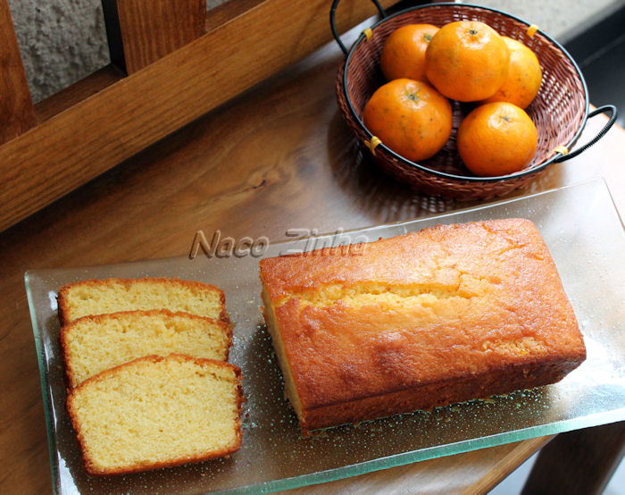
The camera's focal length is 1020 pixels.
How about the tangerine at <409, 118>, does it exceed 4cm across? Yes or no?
yes

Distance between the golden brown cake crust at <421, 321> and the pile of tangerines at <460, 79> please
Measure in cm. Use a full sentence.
The pile of tangerines at <460, 79> lies at a distance from the golden brown cake crust at <421, 321> of about 19.2cm.

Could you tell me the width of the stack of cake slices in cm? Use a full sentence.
Side to side, the width of the stack of cake slices is about 10.9cm.

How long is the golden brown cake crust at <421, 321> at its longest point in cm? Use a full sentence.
A ruler laid along the golden brown cake crust at <421, 321> would read about 18.1cm.

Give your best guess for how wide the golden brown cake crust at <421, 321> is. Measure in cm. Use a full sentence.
The span of the golden brown cake crust at <421, 321> from edge to edge is 10.8cm.

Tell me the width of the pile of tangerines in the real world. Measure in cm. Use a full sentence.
The physical width of the pile of tangerines comes out to 11.4cm.

